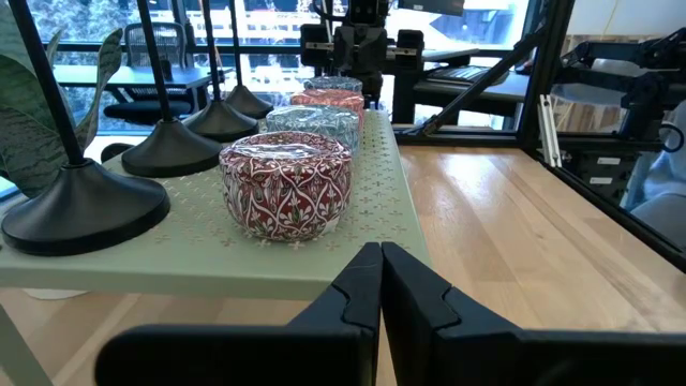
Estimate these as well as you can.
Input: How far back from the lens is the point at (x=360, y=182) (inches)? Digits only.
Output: 9.0
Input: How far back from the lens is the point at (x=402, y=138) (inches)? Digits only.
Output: 29.6
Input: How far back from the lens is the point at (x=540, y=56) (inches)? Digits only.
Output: 26.5
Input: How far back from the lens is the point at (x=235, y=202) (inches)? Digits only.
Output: 6.0
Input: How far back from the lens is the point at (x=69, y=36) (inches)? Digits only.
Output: 133.2
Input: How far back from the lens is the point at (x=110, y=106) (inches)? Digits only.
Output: 101.8
